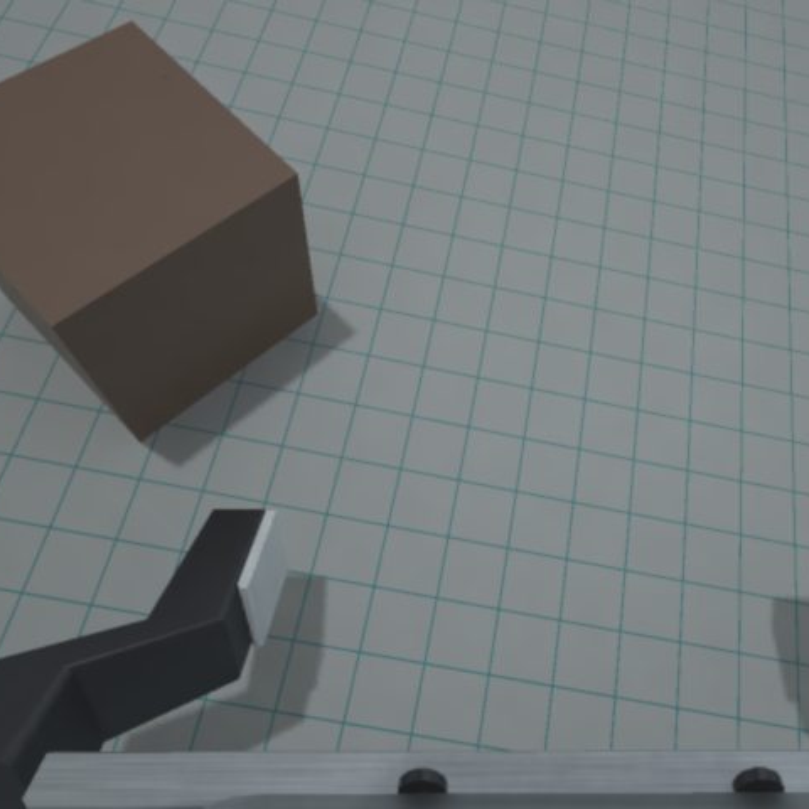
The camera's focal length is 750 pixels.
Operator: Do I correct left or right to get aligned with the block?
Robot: left
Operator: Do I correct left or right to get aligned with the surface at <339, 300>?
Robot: left
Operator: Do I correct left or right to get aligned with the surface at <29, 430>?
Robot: left
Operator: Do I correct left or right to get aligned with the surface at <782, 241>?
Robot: right
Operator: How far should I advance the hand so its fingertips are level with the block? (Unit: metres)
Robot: 0.027
